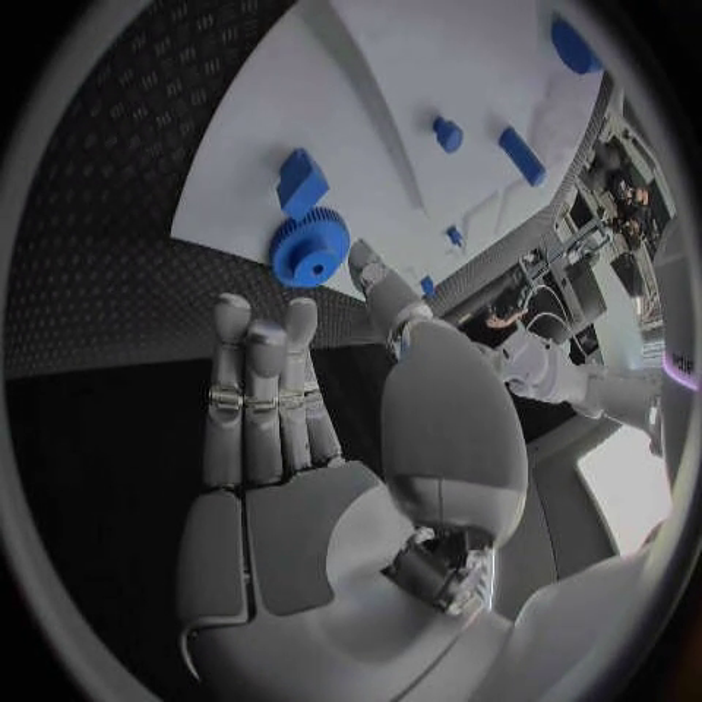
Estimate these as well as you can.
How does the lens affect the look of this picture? It looks like a wide fisheye view, with curved distortion and dark rounded corners.
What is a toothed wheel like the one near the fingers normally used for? Transmitting rotation between machine parts.
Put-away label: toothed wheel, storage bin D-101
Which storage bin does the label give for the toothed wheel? Bin D-101
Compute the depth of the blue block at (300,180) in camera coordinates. 0.073 m
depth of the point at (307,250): 0.122 m
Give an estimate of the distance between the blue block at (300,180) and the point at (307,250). 0.049 m
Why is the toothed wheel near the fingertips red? It's blue, not red.
